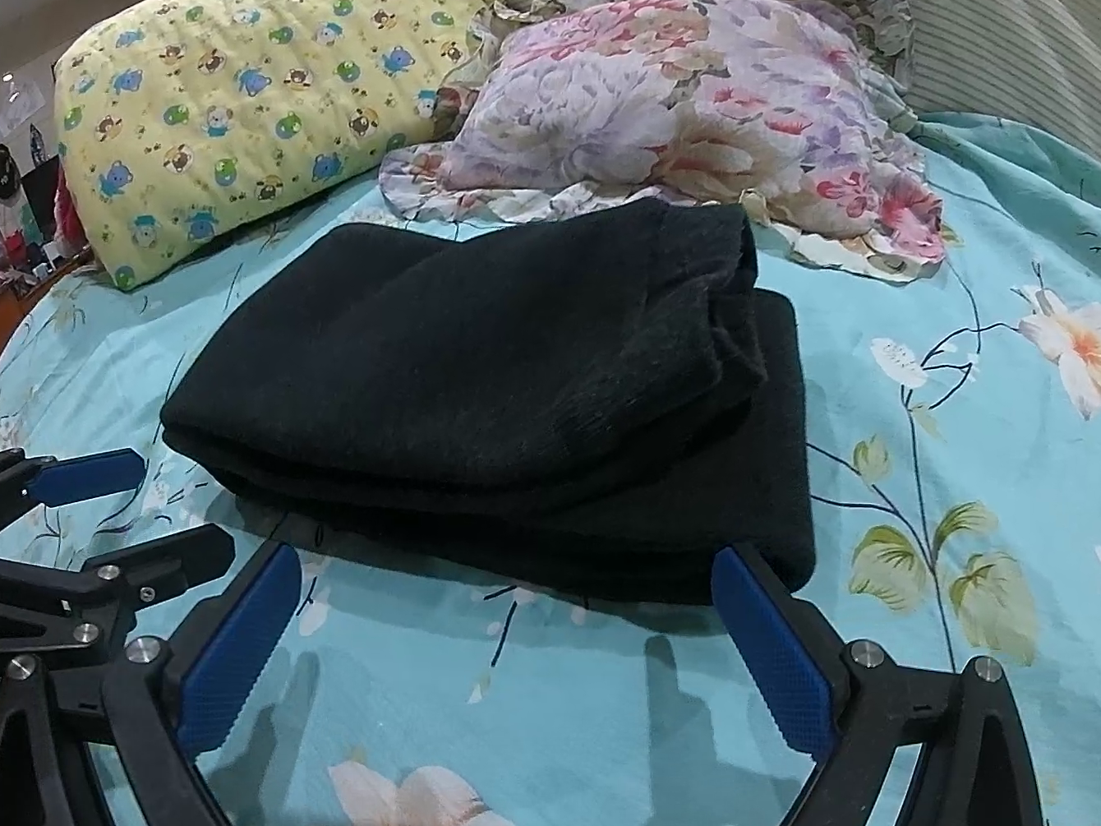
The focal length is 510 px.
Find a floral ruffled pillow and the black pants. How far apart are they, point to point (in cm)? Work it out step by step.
Floral ruffled pillow: pixel (692, 105), depth ≈ 29.7 cm
Black pants: pixel (510, 394), depth ≈ 14.9 cm
Gap in the image plane ≈ 24.4 cm
Depth gap = 29.7 − 14.9 = 14.8 cm
Distance = √(gap in the image plane² + depth gap²) = √(24.4² + 14.8²) = 28.5 cm
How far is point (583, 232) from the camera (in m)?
0.17
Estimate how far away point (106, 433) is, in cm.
28.1
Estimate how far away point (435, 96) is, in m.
0.46
